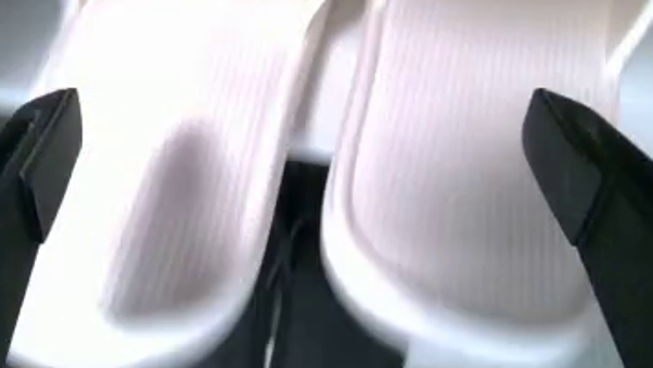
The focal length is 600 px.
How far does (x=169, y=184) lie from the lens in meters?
0.170

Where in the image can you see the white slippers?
(487, 123)

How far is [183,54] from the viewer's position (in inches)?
7.53

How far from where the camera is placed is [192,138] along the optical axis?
0.178m

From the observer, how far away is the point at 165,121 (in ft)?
0.590

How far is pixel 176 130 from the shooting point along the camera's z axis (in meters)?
0.179

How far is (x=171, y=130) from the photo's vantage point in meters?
0.179

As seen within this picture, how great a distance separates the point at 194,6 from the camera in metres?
0.200

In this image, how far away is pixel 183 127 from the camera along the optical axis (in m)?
0.179
